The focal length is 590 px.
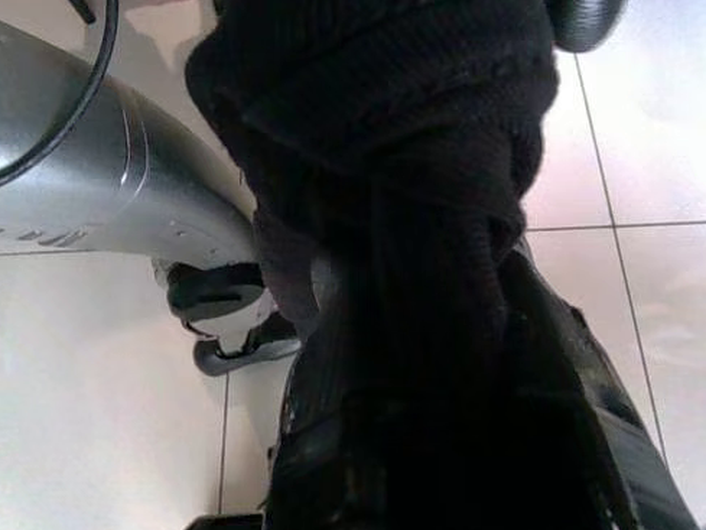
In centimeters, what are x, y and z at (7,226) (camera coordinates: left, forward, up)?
(15.9, 27.6, 1.8)

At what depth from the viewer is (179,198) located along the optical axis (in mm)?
331

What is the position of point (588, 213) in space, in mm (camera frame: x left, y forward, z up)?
(-355, 849, 78)

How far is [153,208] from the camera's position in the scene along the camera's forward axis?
322mm

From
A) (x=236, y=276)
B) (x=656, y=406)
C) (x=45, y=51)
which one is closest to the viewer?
(x=45, y=51)

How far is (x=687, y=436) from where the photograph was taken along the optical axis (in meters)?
0.730

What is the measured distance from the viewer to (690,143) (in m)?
0.869

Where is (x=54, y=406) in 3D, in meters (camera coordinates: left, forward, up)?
(0.402, 0.809, -0.190)

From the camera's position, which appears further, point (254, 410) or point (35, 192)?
point (254, 410)

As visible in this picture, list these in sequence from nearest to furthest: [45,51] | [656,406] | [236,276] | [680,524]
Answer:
[680,524], [45,51], [236,276], [656,406]

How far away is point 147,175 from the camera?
30.6 centimetres

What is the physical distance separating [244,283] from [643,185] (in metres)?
0.680

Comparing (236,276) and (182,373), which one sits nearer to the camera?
(236,276)

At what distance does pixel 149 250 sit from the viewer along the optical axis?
14.36 inches

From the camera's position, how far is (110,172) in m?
0.285

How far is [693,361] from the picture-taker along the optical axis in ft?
2.502

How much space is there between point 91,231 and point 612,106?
84.9cm

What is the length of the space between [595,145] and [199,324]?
681mm

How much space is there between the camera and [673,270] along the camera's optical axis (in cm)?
80.8

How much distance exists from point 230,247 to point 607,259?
614mm

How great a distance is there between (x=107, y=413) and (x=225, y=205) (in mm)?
545

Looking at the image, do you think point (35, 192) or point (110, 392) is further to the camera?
point (110, 392)

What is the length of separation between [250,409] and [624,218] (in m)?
0.604
